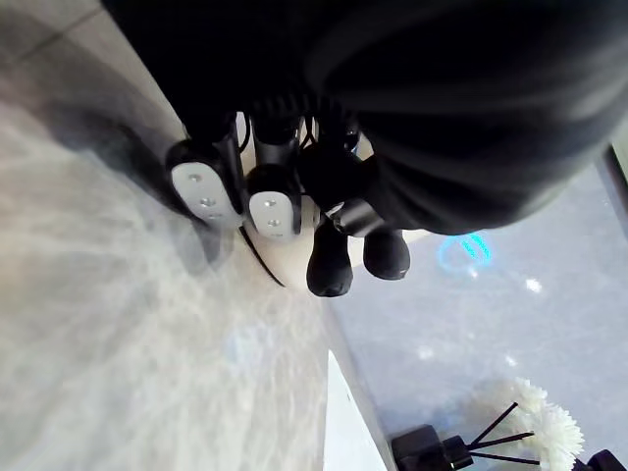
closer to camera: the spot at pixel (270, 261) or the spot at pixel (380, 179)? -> spot at pixel (380, 179)
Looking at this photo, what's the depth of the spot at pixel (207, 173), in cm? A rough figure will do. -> 9
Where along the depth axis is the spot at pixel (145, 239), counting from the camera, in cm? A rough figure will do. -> 7
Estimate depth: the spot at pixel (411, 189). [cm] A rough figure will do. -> 6
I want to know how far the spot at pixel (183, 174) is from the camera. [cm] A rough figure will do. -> 9
